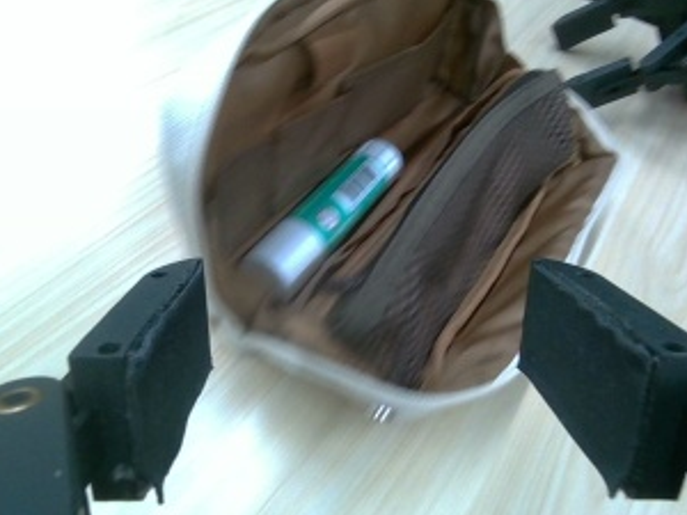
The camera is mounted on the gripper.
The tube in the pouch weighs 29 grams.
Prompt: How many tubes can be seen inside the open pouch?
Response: There is one tube in the pouch.

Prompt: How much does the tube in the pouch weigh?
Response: 29 grams

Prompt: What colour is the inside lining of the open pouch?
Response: Brown

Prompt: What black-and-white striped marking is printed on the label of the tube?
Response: A barcode

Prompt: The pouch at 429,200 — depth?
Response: 19.6 centimetres

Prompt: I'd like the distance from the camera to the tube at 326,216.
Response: 21.8 centimetres

